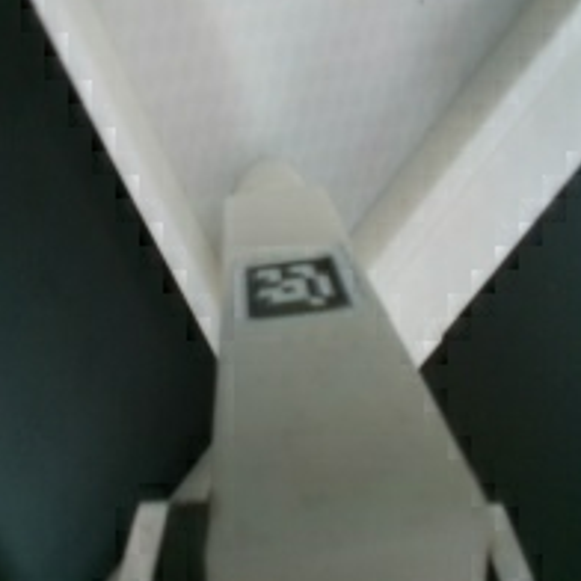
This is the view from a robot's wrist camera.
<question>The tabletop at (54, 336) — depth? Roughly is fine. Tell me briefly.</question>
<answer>180 millimetres from the camera.</answer>
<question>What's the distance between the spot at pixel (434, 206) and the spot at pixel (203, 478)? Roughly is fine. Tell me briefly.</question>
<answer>It comes to 107 millimetres.</answer>
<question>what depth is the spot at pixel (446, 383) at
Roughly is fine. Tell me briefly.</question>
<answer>201 millimetres.</answer>
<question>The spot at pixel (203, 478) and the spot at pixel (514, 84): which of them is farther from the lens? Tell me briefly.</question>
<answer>The farther one is the spot at pixel (203, 478).</answer>
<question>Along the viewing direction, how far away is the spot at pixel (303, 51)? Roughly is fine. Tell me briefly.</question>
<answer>Approximately 168 millimetres.</answer>
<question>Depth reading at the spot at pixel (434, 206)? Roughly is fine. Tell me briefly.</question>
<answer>That's 156 millimetres.</answer>
